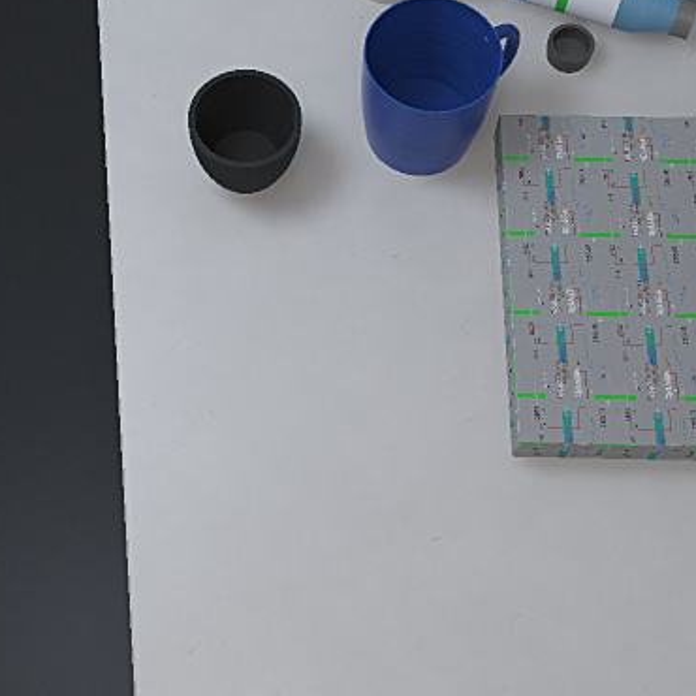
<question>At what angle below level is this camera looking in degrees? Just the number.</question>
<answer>68</answer>
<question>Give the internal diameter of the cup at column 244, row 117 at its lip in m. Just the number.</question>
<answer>0.069</answer>
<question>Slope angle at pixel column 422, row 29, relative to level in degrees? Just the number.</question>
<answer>87</answer>
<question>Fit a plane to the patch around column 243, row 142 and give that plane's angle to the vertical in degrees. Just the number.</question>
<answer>89</answer>
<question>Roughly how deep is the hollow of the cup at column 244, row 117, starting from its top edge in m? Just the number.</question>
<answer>0.058</answer>
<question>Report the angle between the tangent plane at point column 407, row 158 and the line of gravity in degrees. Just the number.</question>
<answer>7</answer>
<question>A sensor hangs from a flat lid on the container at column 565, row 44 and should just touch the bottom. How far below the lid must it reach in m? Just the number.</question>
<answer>0.012</answer>
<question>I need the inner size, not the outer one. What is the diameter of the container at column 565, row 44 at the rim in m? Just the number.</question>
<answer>0.027</answer>
